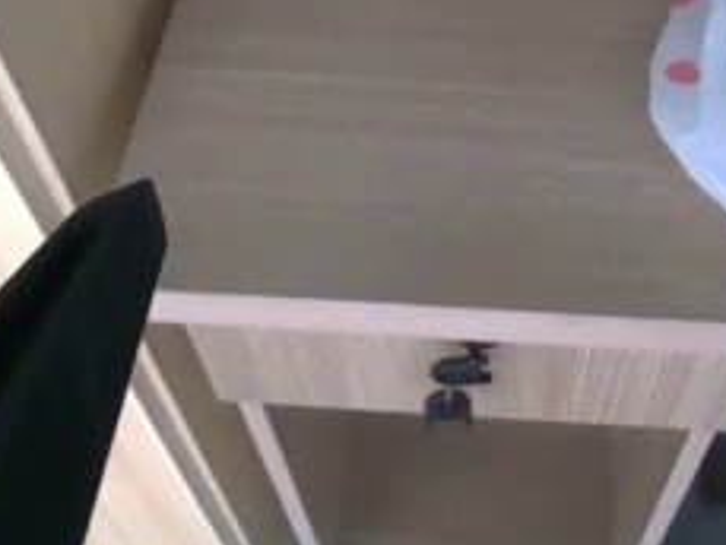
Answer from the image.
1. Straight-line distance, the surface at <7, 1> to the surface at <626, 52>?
294 millimeters
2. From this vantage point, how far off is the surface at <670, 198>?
486 millimeters
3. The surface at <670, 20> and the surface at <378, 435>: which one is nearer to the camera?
the surface at <670, 20>
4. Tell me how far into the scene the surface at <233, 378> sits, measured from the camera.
578 millimeters
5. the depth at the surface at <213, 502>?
855 millimeters
